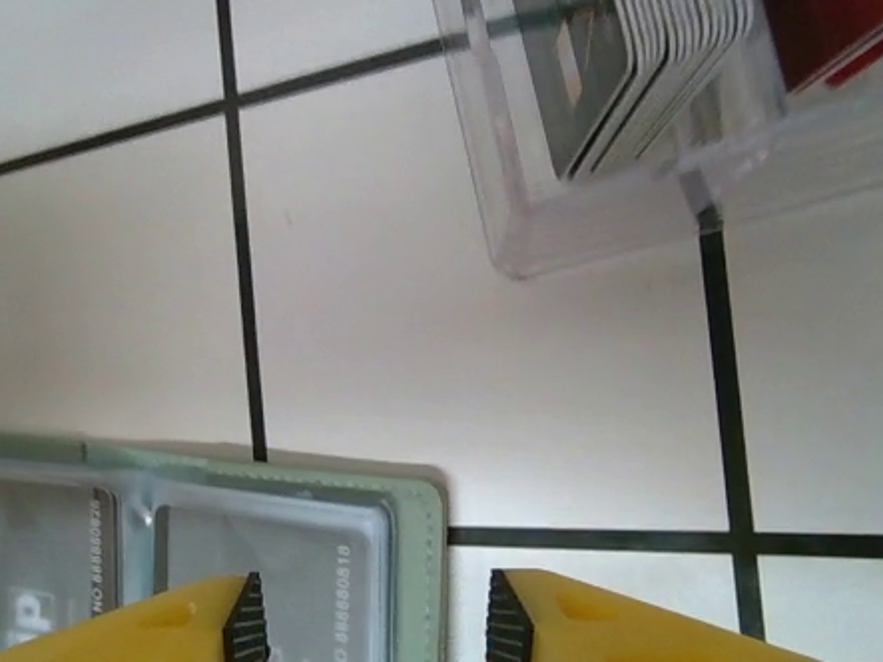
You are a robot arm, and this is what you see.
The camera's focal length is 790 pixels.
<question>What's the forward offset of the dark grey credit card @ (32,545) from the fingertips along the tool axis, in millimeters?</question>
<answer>85 mm</answer>
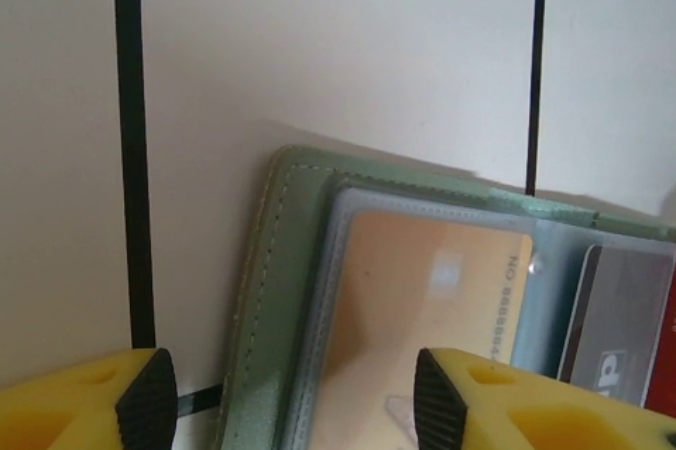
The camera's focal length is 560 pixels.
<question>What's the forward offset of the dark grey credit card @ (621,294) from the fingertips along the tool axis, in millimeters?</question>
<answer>50 mm</answer>
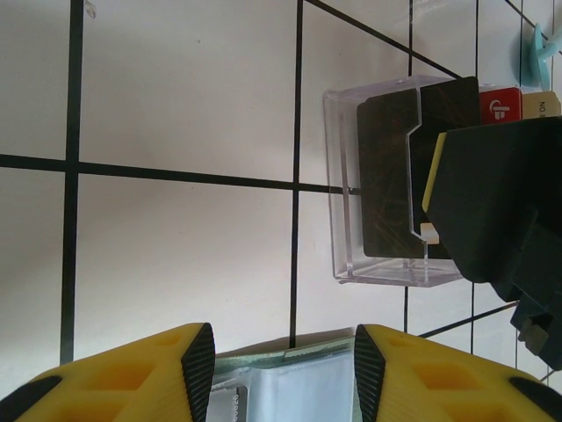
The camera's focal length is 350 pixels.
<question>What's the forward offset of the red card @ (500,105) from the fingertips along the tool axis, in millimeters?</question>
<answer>124 mm</answer>
